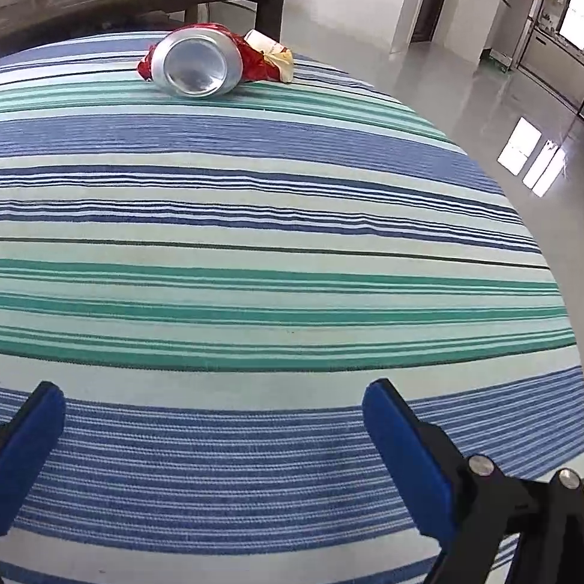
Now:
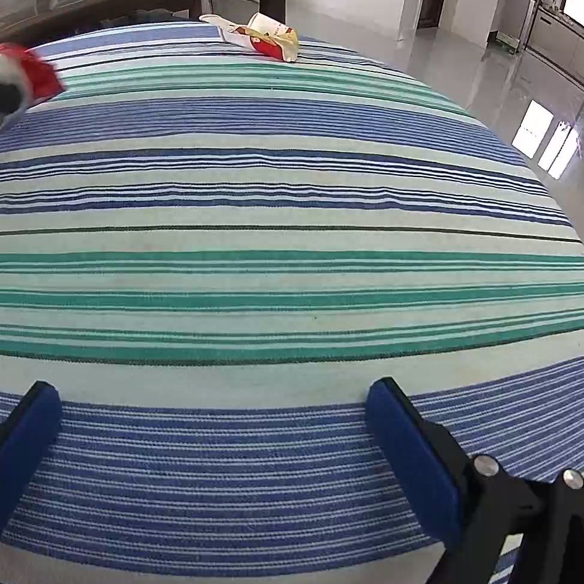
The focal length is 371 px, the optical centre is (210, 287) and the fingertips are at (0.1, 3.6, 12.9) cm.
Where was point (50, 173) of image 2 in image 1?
[53, 182]
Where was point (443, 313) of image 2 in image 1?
[409, 332]
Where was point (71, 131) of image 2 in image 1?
[72, 141]
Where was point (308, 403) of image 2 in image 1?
[284, 407]
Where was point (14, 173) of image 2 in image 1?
[18, 179]
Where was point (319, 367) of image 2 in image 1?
[293, 376]
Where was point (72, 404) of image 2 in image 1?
[76, 401]
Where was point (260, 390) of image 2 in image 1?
[243, 394]
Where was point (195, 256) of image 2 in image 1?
[189, 272]
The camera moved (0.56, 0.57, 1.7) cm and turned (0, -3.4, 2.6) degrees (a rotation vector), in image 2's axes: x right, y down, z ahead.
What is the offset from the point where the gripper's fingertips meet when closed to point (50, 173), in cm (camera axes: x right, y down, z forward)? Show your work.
In image 1: (53, 182)
Lens distortion: large, but it has little effect on this depth
Without the rotation = (53, 182) rotated by (0, 3.4, -2.6) degrees = (74, 191)
Shift in x = 74 - 50 = 24 px
Pixels from centre = 74 - 210 = -136 px
Depth = (focal length × move right - pixels from centre × move ahead) / shift = (371 × 0.56 - (-136) × 1.7) / 24 = (207.76 - (-231.2)) / 24 = 438.96 / 24 = 18.3 cm
Right of the camera ≈ -8.8 cm
Down from the camera ≈ -6.3 cm
Offset = (right, down, depth) - fingertips = (-8.8, -6.3, 18.3) - (0.1, 3.6, 12.9) = (-8.9, -9.9, 5.4) cm
Between the fingers? no
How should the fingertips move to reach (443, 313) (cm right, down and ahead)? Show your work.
In image 1: (409, 332)
Lens distortion: large, but it has little effect on this depth
Without the rotation = (409, 332) rotated by (0, 3.4, -2.6) degrees = (440, 324)
Shift in y = 324 - 313 = 11 px
Pixels from centre = 324 - 287 = 37 px
Depth = (focal length × move down - pixels from centre × move ahead) / shift = (371 × 0.57 - 37 × 1.7) / 11 = (211.47 - 62.9) / 11 = 148.57 / 11 = 13.5 cm
Right of the camera ≈ 10.0 cm
Down from the camera ≈ 1.1 cm
Offset = (right, down, depth) - fingertips = (10.0, 1.1, 13.5) - (0.1, 3.6, 12.9) = (9.9, -2.5, 0.6) cm
Between the fingers? no
